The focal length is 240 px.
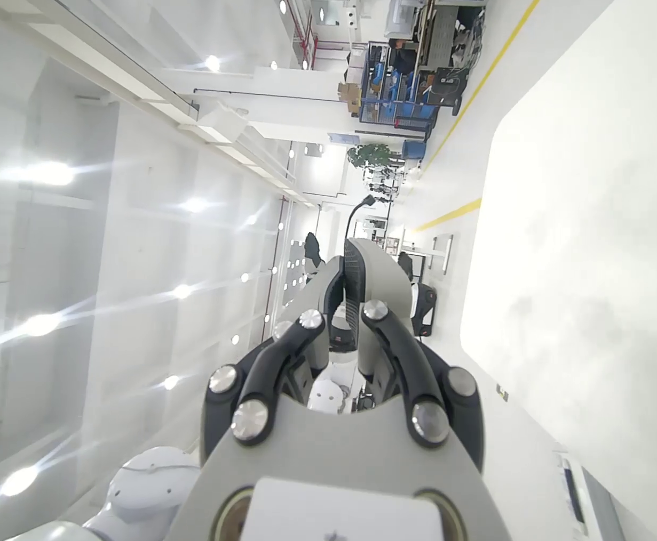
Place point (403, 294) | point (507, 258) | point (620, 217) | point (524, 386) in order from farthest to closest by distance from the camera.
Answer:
point (507, 258) > point (524, 386) > point (620, 217) > point (403, 294)

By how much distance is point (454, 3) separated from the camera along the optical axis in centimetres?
249.5

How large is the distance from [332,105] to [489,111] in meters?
3.015

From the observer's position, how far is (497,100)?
77.17 inches

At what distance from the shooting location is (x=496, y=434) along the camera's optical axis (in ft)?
4.783

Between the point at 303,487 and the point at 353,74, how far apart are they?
5.154 metres

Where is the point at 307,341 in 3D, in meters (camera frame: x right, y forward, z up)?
(-0.007, 0.085, -0.024)

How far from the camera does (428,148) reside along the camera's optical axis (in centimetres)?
428.1

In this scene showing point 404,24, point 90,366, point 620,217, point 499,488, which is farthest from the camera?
point 90,366

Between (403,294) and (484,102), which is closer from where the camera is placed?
(403,294)

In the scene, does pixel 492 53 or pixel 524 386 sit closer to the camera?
pixel 524 386

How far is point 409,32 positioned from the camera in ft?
9.526

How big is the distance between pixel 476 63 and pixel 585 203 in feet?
11.979

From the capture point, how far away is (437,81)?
2.941 metres

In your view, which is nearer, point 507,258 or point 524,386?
point 524,386

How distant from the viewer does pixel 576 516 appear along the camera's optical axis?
81.3cm

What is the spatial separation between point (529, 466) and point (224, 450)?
1.765 meters

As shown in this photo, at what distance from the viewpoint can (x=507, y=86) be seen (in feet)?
5.952

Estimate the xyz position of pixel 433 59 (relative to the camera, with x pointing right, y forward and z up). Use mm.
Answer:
(1402, 2859, 2823)

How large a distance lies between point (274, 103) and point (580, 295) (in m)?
5.332

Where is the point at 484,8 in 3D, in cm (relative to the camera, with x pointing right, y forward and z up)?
(188.3, 249.0, 316.9)

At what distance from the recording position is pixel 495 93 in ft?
6.598

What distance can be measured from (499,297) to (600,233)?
0.215 m
